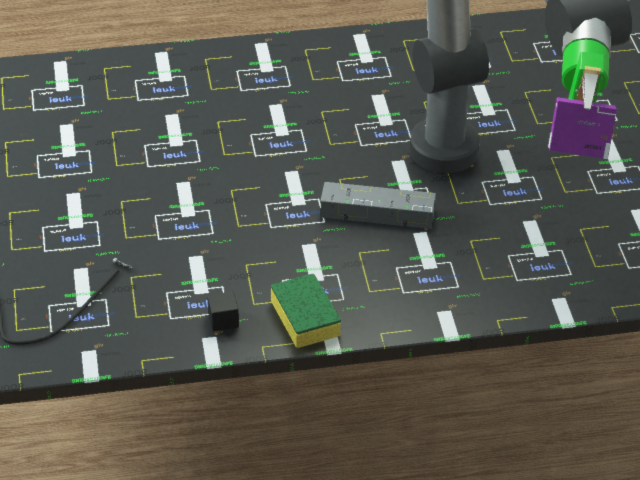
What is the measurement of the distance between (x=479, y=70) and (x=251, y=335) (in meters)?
0.567

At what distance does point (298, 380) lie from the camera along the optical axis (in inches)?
136.31

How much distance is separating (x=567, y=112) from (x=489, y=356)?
114.8cm

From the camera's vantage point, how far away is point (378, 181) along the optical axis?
294.4 cm

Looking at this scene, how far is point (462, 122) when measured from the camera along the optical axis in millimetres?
2926

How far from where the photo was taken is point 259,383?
3456 mm

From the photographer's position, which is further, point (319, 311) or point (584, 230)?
point (584, 230)

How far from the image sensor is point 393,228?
286.0 cm

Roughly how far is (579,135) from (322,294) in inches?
19.10

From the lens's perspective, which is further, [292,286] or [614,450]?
[614,450]

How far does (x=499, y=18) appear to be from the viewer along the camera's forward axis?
10.768ft

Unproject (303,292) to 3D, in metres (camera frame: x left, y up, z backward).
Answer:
(0.025, -0.079, -2.700)

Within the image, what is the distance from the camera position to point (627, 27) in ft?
8.421

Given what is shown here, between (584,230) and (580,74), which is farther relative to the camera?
(584,230)

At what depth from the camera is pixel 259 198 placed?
2.910 meters

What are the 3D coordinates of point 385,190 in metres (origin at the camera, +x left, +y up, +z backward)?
(-0.105, 0.079, -2.872)

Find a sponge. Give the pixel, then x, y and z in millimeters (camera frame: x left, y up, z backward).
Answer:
[305,310], at (22, -105, -2672)

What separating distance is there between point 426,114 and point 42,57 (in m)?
0.718
